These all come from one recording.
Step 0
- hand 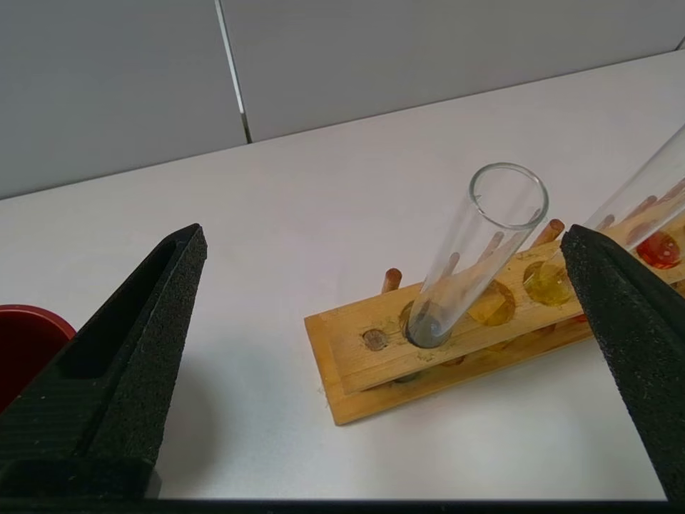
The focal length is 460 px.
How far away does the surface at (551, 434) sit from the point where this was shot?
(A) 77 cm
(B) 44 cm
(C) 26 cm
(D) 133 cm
C
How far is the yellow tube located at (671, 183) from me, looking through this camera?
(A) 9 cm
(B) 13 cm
B
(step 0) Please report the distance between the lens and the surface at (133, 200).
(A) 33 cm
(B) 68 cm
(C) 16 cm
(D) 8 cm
A
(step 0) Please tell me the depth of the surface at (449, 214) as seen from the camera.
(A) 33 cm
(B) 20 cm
A
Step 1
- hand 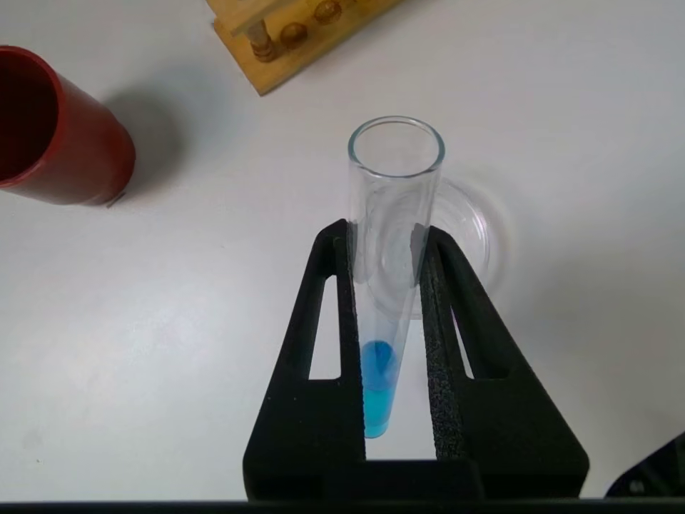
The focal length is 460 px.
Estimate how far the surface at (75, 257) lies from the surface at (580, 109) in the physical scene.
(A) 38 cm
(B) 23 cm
A
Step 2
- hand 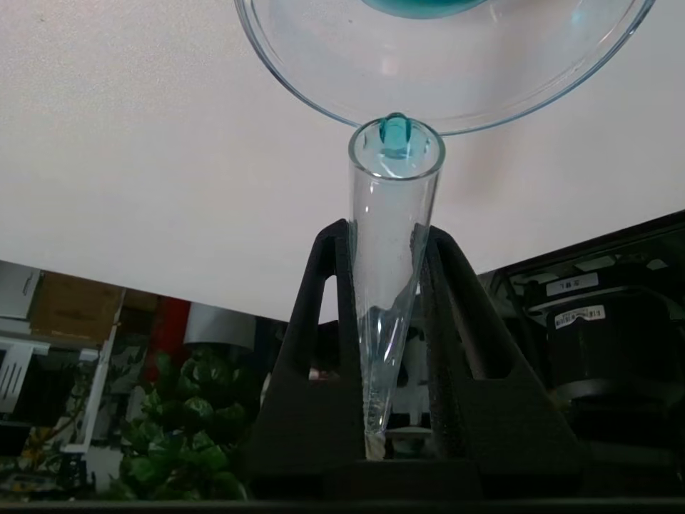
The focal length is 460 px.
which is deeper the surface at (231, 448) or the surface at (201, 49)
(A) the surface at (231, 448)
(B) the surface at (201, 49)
A
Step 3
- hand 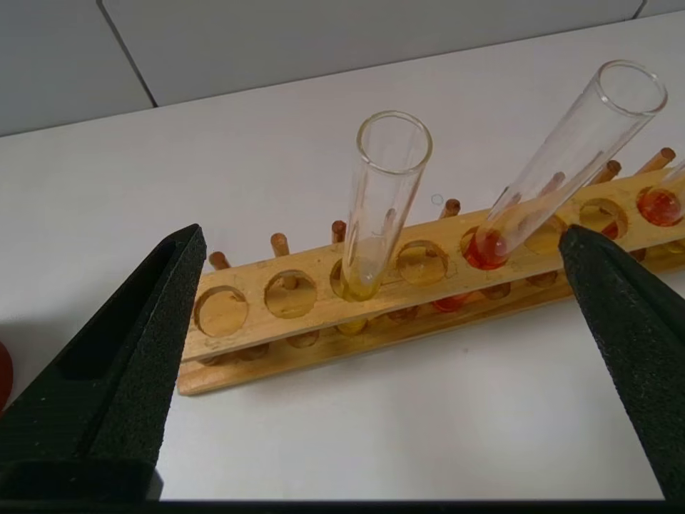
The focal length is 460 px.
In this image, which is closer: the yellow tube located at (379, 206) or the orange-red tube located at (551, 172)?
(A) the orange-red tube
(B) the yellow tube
B
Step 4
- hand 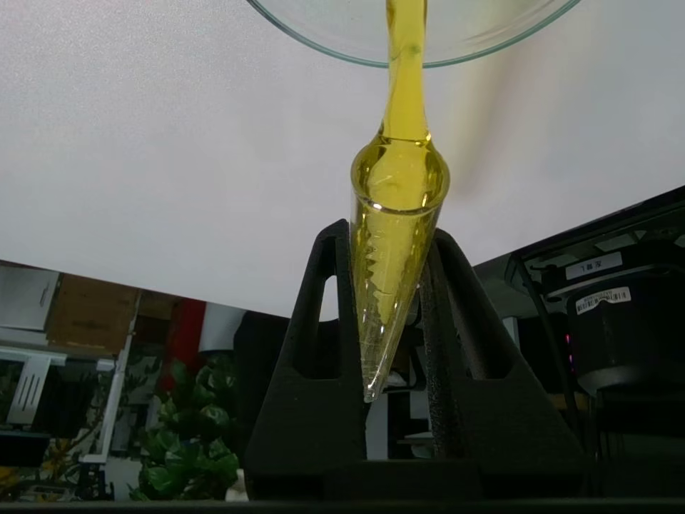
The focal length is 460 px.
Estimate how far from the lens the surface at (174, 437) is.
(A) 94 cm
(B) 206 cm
B
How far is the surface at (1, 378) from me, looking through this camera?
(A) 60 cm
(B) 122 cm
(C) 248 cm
C
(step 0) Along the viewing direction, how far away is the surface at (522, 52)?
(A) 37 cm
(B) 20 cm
A
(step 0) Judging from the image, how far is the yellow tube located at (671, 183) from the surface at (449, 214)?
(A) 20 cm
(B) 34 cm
A
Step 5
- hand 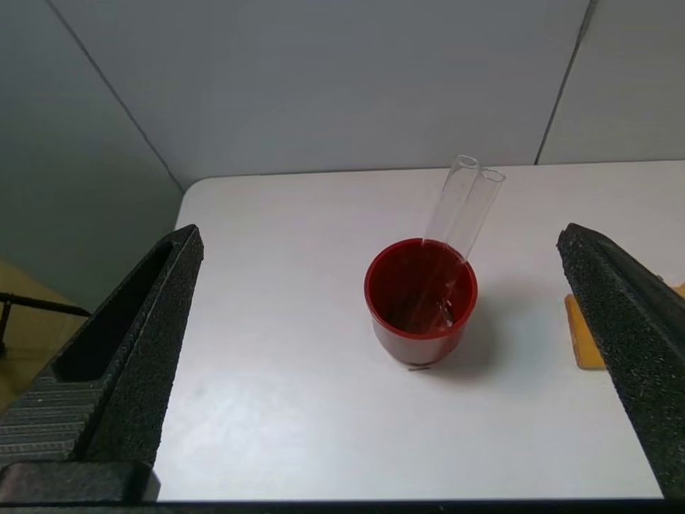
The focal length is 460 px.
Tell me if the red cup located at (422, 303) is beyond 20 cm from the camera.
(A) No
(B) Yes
B
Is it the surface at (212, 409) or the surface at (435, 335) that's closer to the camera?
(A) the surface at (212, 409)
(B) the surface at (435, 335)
B
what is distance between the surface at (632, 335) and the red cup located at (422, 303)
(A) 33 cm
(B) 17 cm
A
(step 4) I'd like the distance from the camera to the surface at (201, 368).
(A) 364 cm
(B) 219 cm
B
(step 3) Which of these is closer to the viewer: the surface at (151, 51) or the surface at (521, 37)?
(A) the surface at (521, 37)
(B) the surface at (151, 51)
B
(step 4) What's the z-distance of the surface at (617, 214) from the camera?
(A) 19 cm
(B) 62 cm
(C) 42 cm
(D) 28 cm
D
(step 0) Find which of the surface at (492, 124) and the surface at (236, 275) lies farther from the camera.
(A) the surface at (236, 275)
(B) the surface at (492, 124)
B
